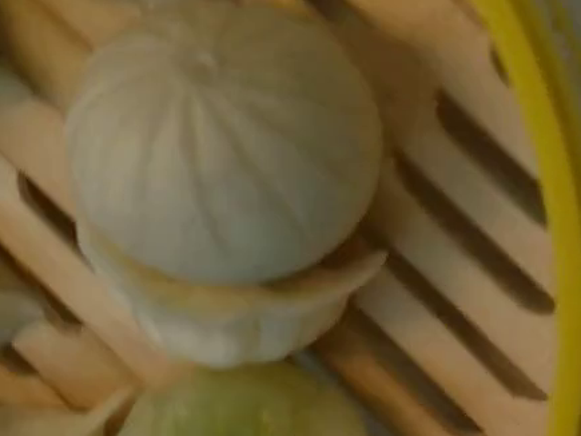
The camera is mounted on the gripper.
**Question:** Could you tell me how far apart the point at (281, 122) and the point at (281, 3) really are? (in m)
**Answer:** roughly 0.044 m

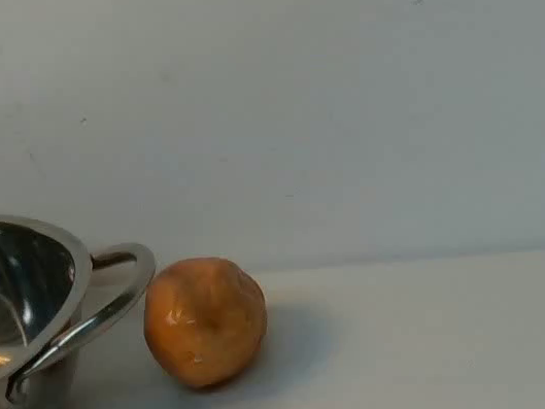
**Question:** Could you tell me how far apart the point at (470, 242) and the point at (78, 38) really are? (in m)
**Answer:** roughly 0.267 m

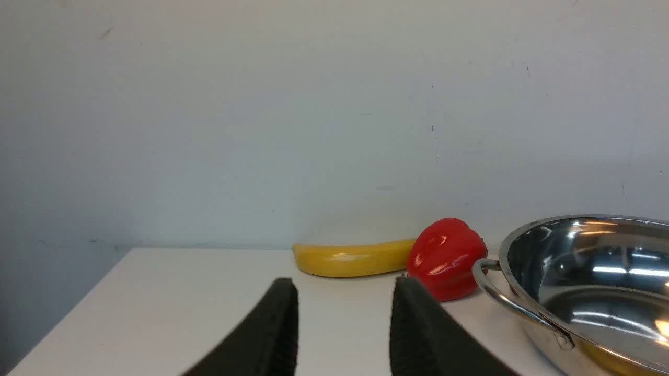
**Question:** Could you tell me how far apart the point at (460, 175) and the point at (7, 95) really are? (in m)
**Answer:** roughly 0.544 m

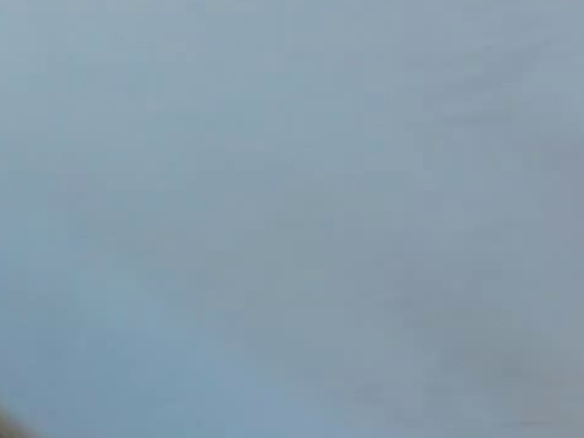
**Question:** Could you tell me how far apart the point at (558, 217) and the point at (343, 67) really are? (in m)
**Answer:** roughly 0.065 m

